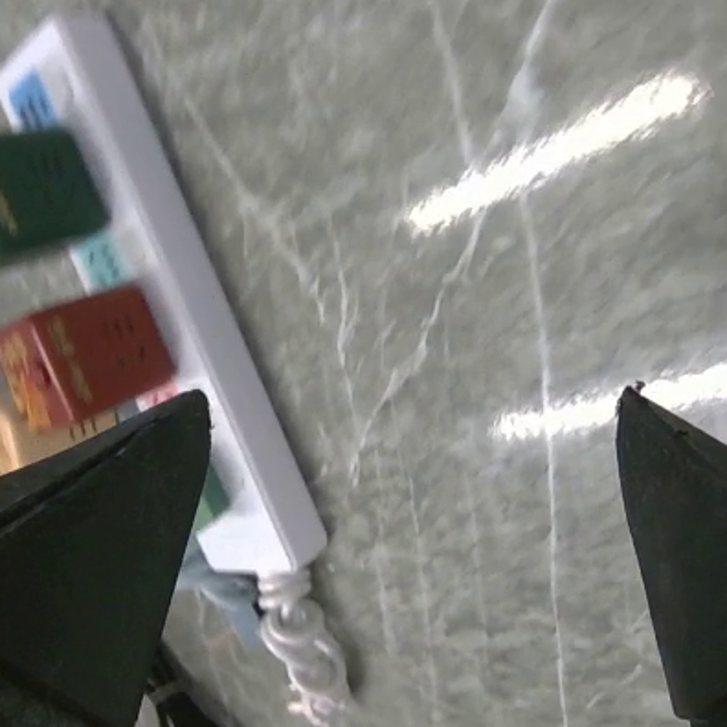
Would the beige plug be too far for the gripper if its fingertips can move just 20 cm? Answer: yes
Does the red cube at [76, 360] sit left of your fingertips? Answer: yes
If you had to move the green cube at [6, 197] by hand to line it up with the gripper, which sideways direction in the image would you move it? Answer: right
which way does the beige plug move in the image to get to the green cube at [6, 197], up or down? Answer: up
